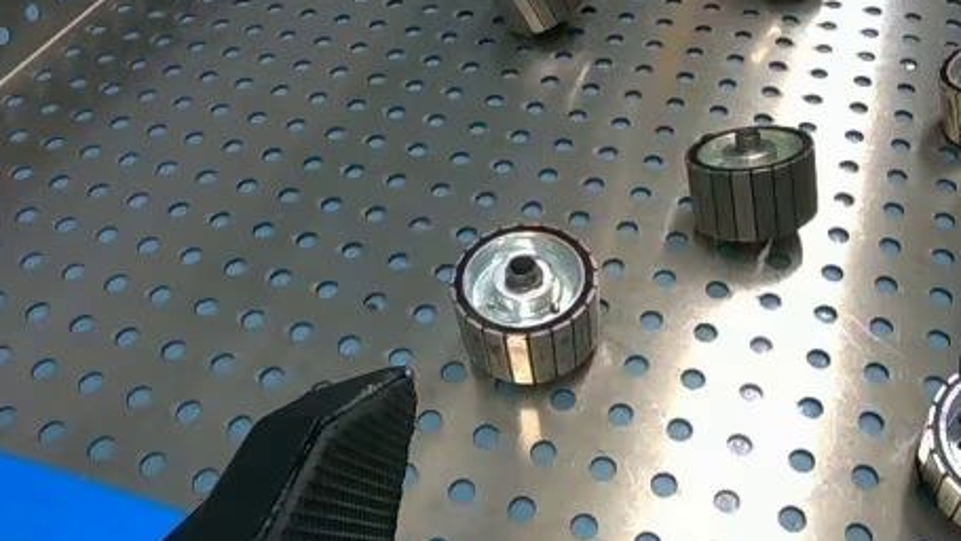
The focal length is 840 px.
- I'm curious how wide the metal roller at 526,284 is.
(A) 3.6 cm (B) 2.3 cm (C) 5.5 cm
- A
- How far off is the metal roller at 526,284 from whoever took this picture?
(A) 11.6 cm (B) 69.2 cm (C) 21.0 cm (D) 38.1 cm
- C
